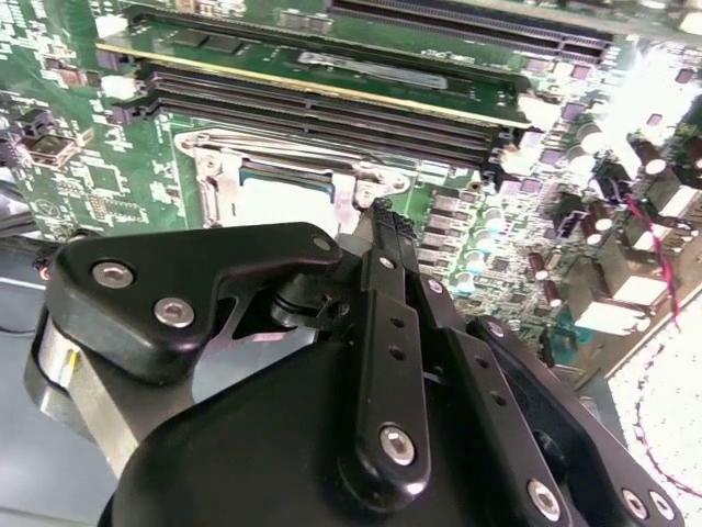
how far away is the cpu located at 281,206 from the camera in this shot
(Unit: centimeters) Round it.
20 centimeters
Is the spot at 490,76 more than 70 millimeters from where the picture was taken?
yes
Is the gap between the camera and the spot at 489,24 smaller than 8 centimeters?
no
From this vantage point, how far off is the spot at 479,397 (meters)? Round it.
0.08 meters
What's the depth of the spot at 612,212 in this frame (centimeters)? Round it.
18 centimeters
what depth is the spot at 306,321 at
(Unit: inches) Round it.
4 inches
